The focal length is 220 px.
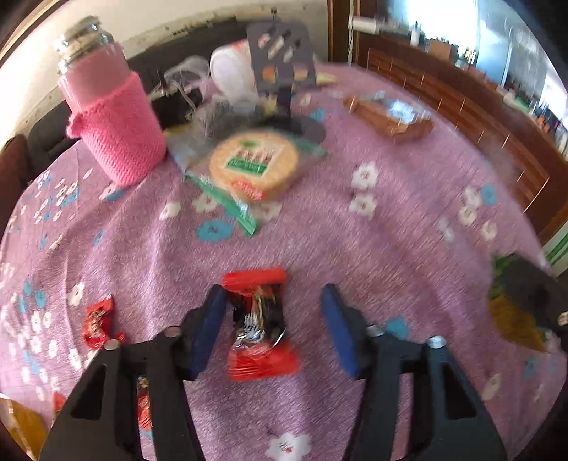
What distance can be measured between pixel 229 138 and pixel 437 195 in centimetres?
19.6

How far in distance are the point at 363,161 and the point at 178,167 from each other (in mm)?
176

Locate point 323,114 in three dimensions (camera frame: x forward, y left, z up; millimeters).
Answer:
(229, -60, 141)

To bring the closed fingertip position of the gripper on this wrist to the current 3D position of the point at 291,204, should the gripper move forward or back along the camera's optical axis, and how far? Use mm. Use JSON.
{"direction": "forward", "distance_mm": 28}

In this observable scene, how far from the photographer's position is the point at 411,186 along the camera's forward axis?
153 mm

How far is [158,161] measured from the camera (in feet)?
0.648

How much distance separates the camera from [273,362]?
95 mm

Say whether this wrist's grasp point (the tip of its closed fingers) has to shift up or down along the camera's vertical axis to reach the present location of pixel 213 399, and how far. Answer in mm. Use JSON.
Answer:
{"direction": "down", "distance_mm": 57}

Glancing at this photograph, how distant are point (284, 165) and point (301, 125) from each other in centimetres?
8.7

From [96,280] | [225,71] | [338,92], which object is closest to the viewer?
[96,280]

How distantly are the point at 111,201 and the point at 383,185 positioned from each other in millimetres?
257

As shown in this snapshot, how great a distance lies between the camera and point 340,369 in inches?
3.89

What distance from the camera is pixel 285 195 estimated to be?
6.43 inches

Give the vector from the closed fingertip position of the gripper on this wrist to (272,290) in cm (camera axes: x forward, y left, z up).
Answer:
(-1.4, 0.0, 0.3)

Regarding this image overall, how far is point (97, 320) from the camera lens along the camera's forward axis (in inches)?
4.09

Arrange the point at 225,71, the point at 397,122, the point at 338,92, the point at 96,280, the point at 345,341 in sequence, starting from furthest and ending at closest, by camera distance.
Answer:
1. the point at 338,92
2. the point at 225,71
3. the point at 397,122
4. the point at 96,280
5. the point at 345,341

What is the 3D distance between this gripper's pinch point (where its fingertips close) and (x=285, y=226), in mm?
44

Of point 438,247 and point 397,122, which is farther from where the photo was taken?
point 397,122

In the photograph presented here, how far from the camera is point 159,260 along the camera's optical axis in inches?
5.26

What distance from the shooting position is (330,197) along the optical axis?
6.25 inches

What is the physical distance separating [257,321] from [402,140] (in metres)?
0.218

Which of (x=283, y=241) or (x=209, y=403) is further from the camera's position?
(x=283, y=241)

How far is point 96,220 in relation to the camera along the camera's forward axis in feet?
0.547

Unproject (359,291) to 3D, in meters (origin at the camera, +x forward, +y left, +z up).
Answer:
(0.120, -0.051, -0.035)

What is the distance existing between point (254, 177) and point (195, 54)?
117.9 centimetres

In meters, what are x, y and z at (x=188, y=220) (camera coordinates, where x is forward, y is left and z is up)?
(0.156, 0.063, 0.009)
